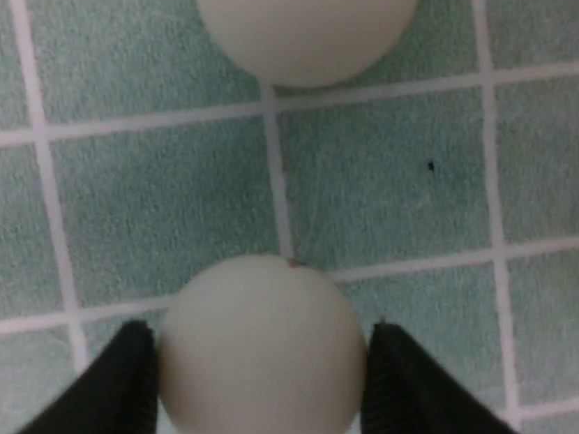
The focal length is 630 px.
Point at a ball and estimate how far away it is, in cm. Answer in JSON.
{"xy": [261, 340], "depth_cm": 10.3}
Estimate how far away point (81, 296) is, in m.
0.138
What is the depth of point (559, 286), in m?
0.149
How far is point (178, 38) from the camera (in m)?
0.135
